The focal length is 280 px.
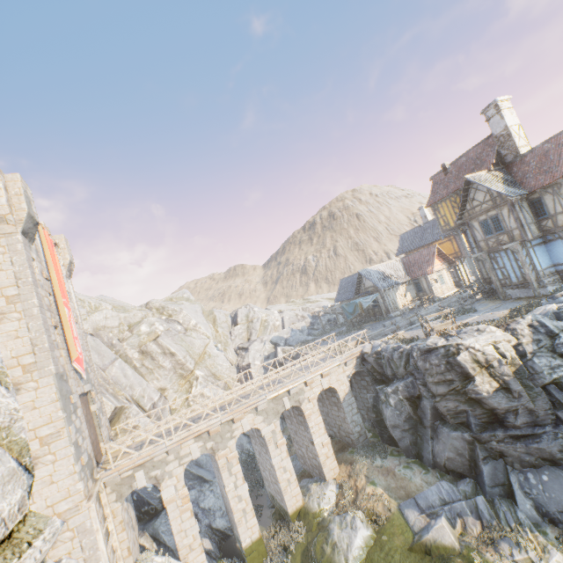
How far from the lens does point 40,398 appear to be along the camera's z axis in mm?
11625

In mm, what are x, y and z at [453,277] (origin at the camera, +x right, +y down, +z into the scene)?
(22414, -516, 36688)

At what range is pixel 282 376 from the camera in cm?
2125

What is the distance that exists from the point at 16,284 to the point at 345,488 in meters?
20.4

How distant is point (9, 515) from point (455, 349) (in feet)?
56.4

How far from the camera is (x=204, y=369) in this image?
32.7 meters

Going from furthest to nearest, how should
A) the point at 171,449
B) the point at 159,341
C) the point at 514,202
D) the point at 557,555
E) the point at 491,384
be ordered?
the point at 159,341
the point at 514,202
the point at 171,449
the point at 491,384
the point at 557,555

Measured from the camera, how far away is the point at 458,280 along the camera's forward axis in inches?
1425

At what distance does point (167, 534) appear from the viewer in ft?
54.3

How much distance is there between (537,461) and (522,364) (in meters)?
4.32

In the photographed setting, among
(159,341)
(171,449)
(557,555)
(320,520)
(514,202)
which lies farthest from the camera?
(159,341)

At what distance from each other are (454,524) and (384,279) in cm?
2462

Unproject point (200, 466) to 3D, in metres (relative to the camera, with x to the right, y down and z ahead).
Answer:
(-6.59, 15.00, 22.80)

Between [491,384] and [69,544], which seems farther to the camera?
[491,384]

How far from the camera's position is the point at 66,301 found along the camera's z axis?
1638 centimetres

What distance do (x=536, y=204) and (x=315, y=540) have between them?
82.0ft

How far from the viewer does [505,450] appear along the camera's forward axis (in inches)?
537

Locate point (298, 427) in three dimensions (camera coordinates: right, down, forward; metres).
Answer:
(1.23, 10.42, 20.16)

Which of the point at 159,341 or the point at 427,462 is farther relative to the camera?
the point at 159,341

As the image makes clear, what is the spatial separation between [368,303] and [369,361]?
1293 centimetres

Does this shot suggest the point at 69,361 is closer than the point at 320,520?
Yes

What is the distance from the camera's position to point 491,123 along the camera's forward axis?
22344mm

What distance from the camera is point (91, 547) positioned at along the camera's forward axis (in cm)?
1121
